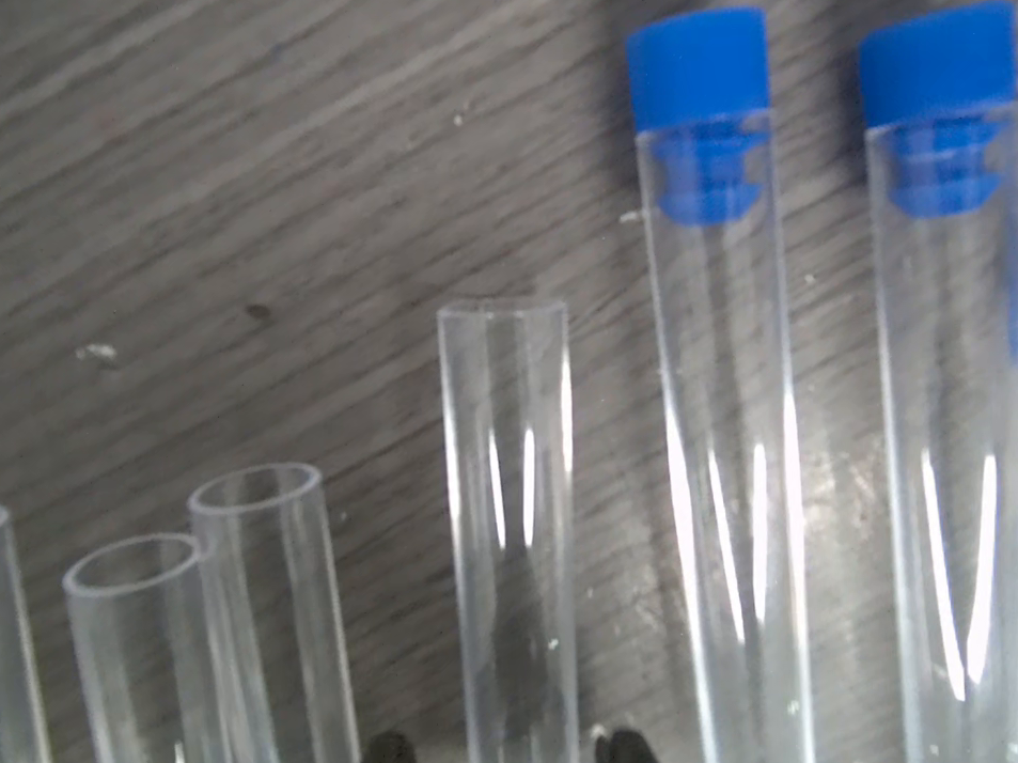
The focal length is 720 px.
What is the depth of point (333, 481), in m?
0.094
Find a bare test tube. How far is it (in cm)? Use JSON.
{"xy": [507, 405], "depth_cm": 9.3}
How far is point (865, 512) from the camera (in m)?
0.100
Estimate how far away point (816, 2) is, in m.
0.087
